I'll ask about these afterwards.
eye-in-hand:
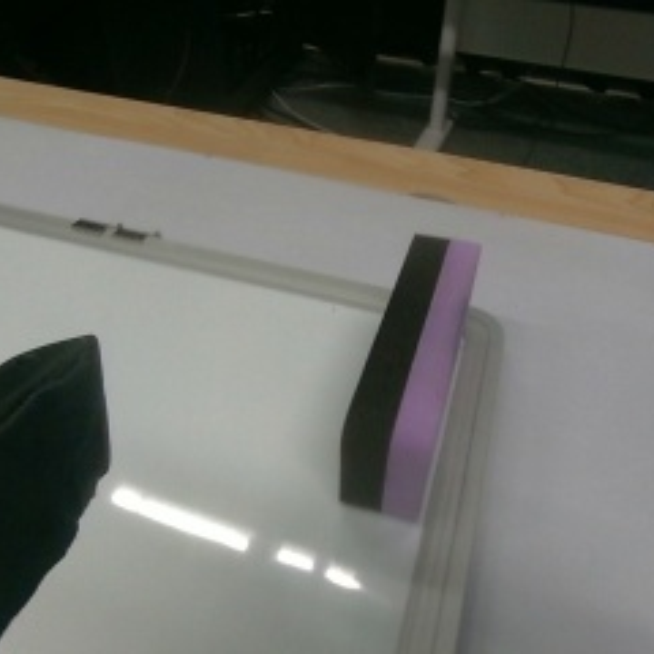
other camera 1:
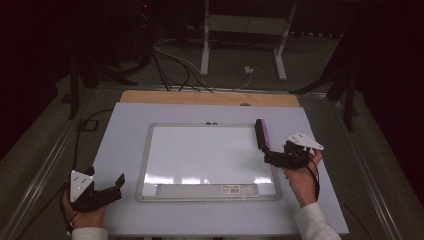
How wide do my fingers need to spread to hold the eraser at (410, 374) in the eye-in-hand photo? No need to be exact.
1 inch
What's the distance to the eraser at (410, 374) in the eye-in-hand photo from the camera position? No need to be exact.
8 inches
